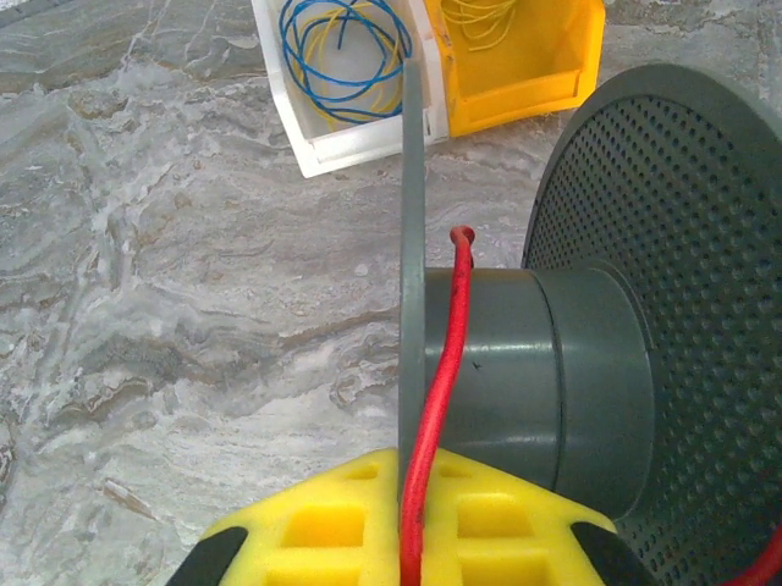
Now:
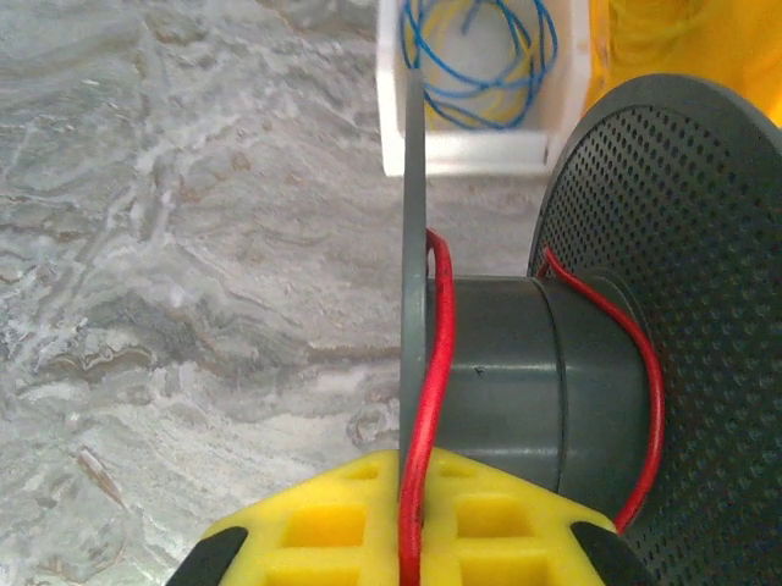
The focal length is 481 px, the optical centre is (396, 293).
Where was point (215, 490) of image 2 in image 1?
[232, 481]
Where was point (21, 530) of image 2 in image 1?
[69, 568]
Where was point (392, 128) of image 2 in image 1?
[299, 137]
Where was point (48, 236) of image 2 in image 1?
[29, 307]
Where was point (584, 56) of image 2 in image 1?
[431, 43]
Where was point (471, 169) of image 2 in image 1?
[374, 155]
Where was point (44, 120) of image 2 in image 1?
[2, 209]
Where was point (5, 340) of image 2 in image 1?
[12, 406]
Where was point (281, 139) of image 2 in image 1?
[212, 173]
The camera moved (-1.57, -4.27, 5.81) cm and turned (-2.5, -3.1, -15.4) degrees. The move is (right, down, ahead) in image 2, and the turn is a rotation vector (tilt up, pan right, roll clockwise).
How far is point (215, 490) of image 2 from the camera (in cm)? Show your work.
Match in image 1: (232, 481)
Lens distortion: small
Corrected for the turn = (232, 481) rotated by (2.5, 3.1, 15.4) degrees = (223, 409)
Shift in y = 409 - 490 = -81 px
Pixels from centre = 409 - 293 = 116 px
Depth = (focal length × move down - pixels from centre × move ahead) / shift = (481 × (-4.27) - 116 × 5.81) / (-81) = (-2053.87 - 673.96) / (-81) = -2727.83 / (-81) = 33.7 cm
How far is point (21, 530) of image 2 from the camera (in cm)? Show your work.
Match in image 1: (69, 568)
Lens distortion: small
Corrected for the turn = (69, 568) rotated by (2.5, 3.1, 15.4) degrees = (57, 445)
Shift in y = 445 - 530 = -85 px
Pixels from centre = 445 - 293 = 152 px
Depth = (focal length × move down - pixels from centre × move ahead) / shift = (481 × (-4.27) - 152 × 5.81) / (-85) = (-2053.87 - 883.12) / (-85) = -2936.99 / (-85) = 34.6 cm
